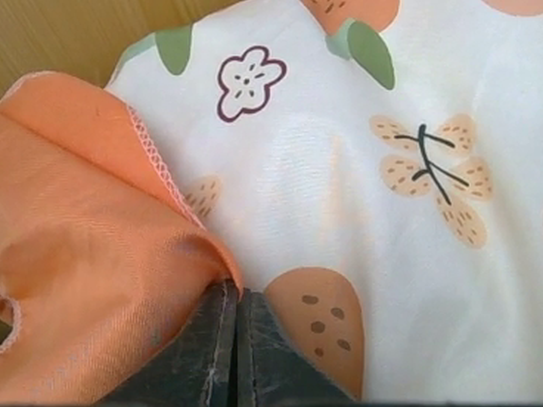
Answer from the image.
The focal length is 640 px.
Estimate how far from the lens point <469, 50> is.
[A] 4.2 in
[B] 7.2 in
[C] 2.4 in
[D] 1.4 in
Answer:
[B] 7.2 in
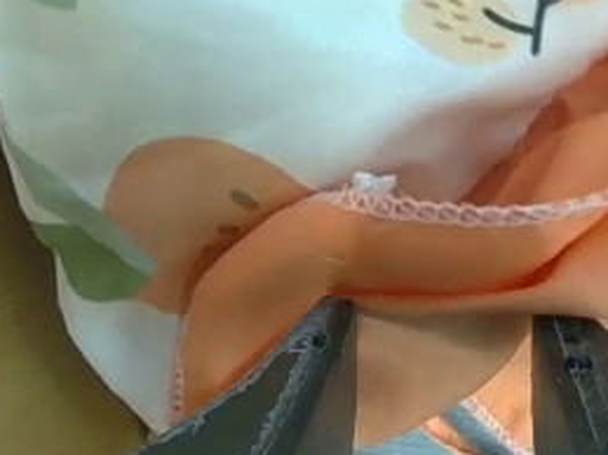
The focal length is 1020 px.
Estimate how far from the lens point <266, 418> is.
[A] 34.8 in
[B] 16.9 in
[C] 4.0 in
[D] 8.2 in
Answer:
[C] 4.0 in
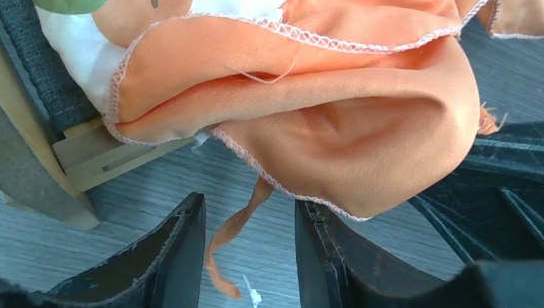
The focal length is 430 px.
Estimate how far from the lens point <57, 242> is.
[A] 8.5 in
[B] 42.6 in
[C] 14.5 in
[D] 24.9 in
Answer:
[A] 8.5 in
